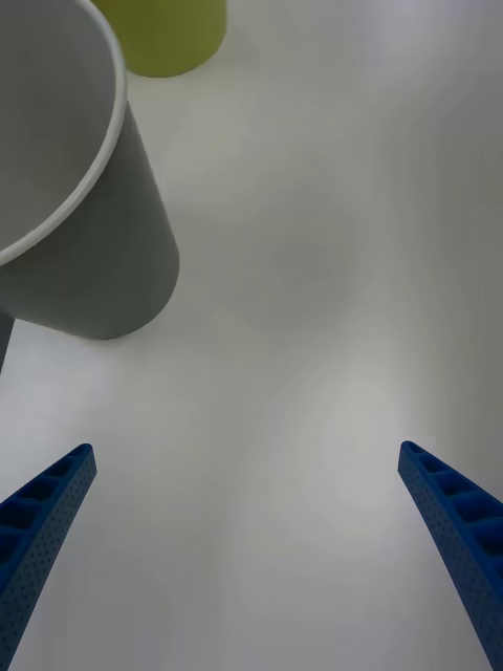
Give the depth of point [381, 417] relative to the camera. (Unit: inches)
15
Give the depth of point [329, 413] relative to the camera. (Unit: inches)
15
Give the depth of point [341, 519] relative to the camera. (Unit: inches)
15
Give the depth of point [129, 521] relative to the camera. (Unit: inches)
15
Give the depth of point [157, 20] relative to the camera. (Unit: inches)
17
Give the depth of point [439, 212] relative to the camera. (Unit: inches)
17
